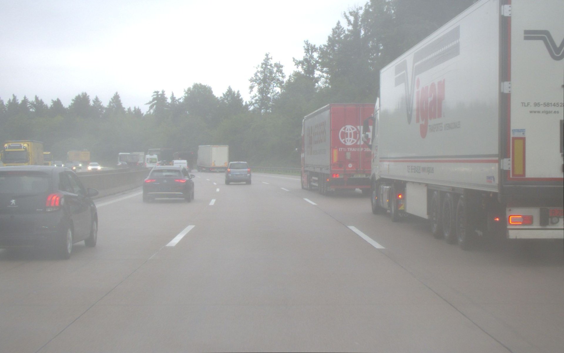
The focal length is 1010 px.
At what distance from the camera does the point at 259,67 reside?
4125 cm

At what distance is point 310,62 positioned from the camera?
135 ft

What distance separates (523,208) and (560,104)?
145 centimetres

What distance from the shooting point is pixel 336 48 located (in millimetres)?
41096

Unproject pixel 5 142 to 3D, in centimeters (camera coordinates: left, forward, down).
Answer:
(373, 1366, -41)

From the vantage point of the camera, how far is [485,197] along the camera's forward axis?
1350 cm

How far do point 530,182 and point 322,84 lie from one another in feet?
92.2

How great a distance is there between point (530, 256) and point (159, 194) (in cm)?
2407

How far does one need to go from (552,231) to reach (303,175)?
92.0ft

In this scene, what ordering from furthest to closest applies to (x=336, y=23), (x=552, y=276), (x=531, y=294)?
(x=336, y=23) → (x=552, y=276) → (x=531, y=294)

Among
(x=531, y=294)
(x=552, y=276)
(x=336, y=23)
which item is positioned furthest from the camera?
(x=336, y=23)

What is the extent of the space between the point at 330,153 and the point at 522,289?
2802cm

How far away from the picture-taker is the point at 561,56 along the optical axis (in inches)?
527

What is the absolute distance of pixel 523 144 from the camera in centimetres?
1351

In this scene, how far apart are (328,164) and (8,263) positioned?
34.0m

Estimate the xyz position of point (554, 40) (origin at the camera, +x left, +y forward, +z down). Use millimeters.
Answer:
(-3653, 13396, -1749)

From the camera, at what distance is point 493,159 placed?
13603mm

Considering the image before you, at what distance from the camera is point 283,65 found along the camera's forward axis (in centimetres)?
4121

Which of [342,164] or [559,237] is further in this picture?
[342,164]

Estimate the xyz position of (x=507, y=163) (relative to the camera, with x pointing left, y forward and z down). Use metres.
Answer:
(-3.05, 13.49, -0.12)

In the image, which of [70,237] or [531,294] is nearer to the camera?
[531,294]

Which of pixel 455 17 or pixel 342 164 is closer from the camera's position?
pixel 455 17

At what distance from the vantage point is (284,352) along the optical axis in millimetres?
8157
